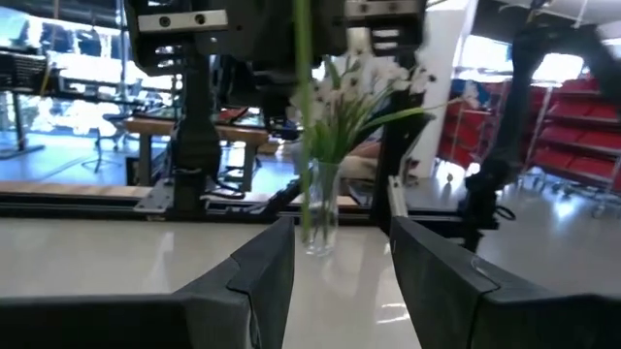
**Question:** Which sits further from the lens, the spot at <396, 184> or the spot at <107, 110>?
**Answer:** the spot at <107, 110>

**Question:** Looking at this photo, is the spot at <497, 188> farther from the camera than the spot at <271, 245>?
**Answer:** yep

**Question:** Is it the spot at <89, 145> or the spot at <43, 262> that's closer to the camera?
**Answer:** the spot at <43, 262>

